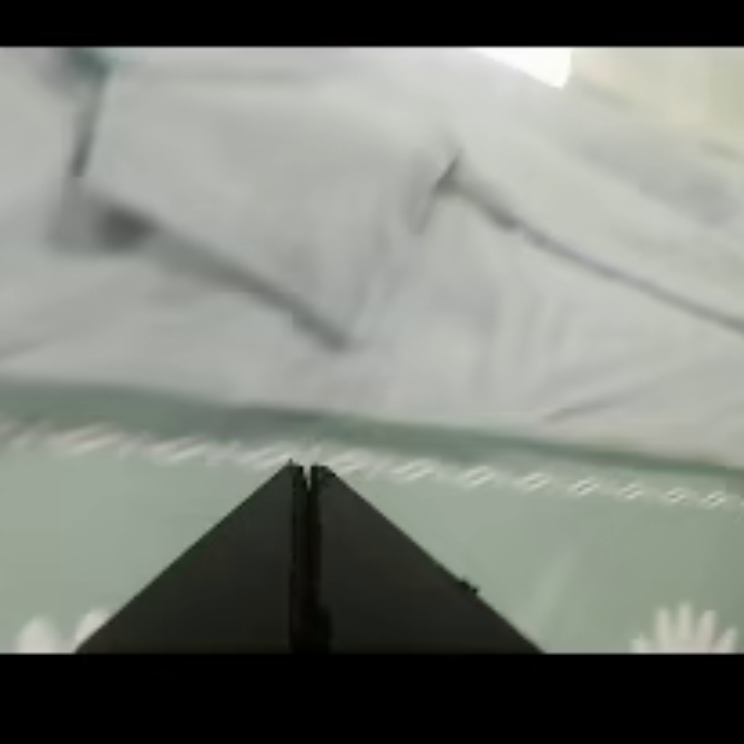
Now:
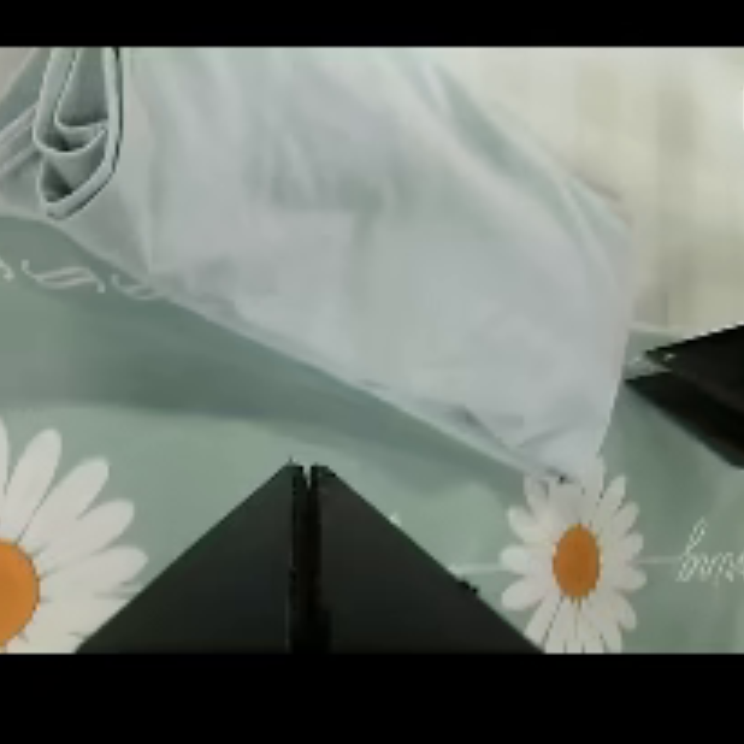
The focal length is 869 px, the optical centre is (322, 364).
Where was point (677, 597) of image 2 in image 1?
out of view
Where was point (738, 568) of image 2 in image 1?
out of view
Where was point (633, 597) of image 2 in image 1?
out of view
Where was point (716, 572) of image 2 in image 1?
out of view
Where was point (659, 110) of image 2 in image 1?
out of view
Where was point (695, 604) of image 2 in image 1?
out of view
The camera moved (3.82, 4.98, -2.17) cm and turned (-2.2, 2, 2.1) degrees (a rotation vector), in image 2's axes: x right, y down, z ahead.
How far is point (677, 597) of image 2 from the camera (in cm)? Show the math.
In image 1: out of view, so can't triangulate
Estimated depth ≈ 51.5 cm
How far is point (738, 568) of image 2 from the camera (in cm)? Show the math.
In image 1: out of view, so can't triangulate
Estimated depth ≈ 55.4 cm
